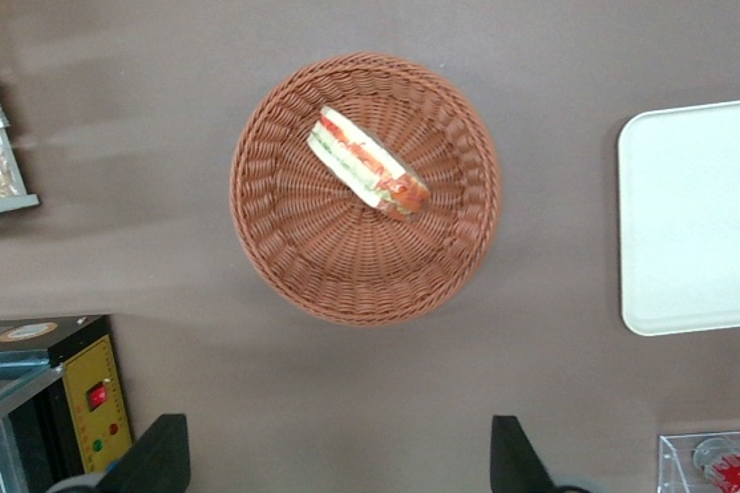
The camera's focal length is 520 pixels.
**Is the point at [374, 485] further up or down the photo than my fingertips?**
down

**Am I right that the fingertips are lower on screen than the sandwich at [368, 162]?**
yes

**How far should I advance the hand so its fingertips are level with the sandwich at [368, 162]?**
around 35.0cm

